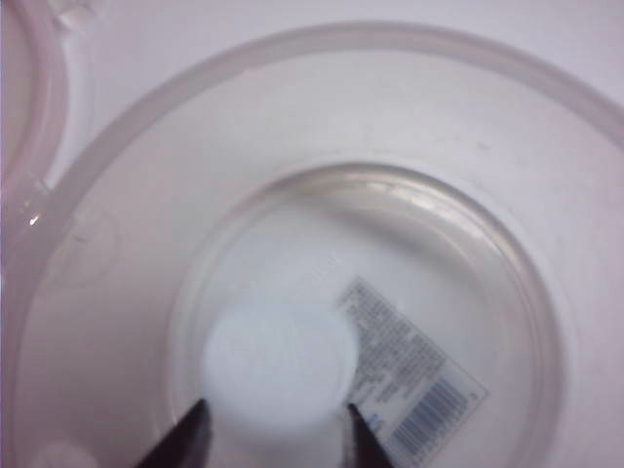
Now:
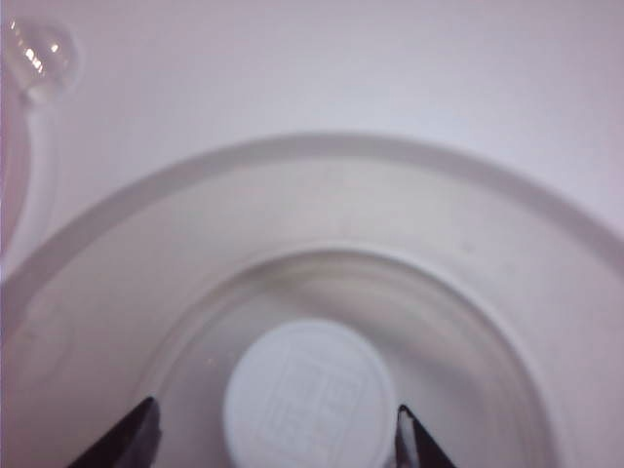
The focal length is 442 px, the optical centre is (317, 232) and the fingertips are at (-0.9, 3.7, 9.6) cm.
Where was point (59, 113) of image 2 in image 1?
[91, 38]
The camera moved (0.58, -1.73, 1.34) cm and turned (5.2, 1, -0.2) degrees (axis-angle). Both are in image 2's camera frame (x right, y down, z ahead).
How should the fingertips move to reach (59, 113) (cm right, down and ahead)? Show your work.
In image 1: (91, 38)
Lens distortion: small
Corrected for the turn = (91, 38) rotated by (-5.2, -1, 0.2) degrees = (90, 82)
Disparity in x = 90 - 59 = 31 px
Pixels from centre = 90 - 317 = -227 px
Depth = (focal length * move right - pixels from centre * move ahead) / disparity = (442 * 0.58 - (-227) * 1.34) / 31 = (256.36 - (-304.18)) / 31 = 560.54 / 31 = 18.1 cm
Right of the camera = (x - centre x) * depth / focal length = (59 - 317) * 18.1 / 442 = -10.6 cm
Down from the camera = (y - centre y) * depth / focal length = (113 - 232) * 18.1 / 442 = -4.9 cm
Offset = (right, down, depth) - fingertips = (-10.6, -4.9, 18.1) - (-0.9, 3.7, 9.6) = (-9.7, -8.6, 8.5) cm
Between the fingers? no
